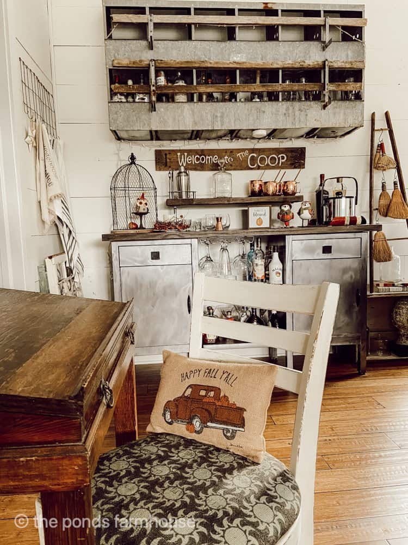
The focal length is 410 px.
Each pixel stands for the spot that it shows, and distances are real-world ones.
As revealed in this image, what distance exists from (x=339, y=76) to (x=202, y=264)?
1798 millimetres

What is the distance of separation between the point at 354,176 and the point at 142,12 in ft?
6.71

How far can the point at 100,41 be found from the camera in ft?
10.1

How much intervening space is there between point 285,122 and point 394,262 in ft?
4.82

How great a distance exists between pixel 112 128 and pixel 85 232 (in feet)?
2.78

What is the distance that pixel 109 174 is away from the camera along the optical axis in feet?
10.5

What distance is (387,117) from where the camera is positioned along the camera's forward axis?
332 centimetres

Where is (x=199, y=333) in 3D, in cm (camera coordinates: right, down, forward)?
(-1, 19, 130)

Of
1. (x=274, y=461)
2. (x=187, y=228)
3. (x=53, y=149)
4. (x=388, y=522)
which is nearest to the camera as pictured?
(x=274, y=461)

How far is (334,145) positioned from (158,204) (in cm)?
153

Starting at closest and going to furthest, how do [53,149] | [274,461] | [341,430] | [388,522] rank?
[274,461] < [388,522] < [341,430] < [53,149]

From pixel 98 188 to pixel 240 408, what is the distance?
255 cm

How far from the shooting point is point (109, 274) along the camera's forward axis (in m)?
3.28

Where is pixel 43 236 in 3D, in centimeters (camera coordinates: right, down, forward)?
(-99, -22, 254)

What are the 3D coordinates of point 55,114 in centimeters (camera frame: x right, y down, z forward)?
(-111, -118, 307)

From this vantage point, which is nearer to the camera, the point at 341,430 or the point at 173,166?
the point at 341,430

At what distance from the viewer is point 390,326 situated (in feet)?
11.5

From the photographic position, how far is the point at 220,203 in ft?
10.3

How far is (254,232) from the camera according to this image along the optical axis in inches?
112

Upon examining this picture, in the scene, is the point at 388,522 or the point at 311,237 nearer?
the point at 388,522

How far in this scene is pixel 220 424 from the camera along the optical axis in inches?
41.4

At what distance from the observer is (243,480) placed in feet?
3.01

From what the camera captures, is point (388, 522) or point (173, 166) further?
point (173, 166)
